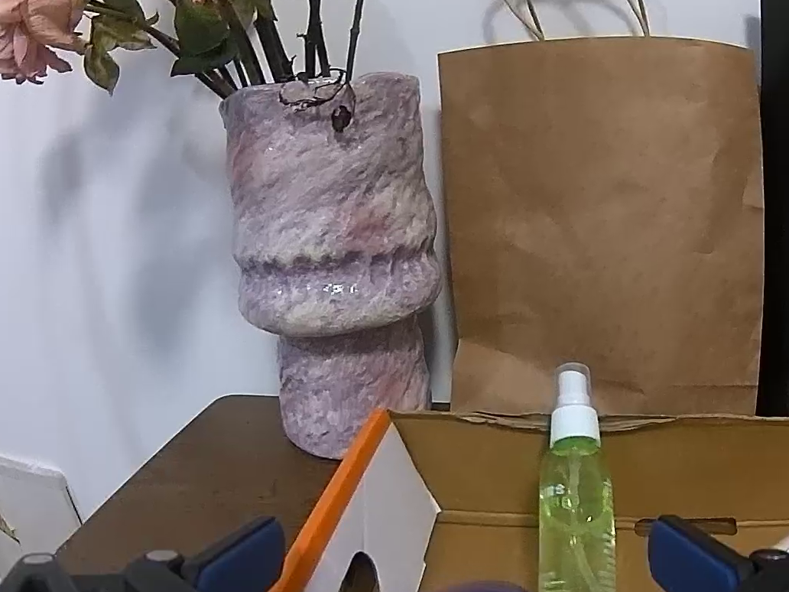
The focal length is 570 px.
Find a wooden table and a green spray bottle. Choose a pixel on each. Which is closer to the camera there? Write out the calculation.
Wooden table: at (197, 474), depth ≈ 36.1 cm
Green spray bottle: at (576, 520), depth ≈ 22.7 cm
Compare the depths: 22.7 < 36.1
Closer: green spray bottle
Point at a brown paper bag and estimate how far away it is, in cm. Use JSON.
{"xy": [599, 214], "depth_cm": 32.6}
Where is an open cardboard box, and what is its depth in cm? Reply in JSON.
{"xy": [694, 474], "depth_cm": 28.0}
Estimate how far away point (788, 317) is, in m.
0.297
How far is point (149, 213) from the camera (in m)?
0.450
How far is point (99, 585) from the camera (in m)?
0.079
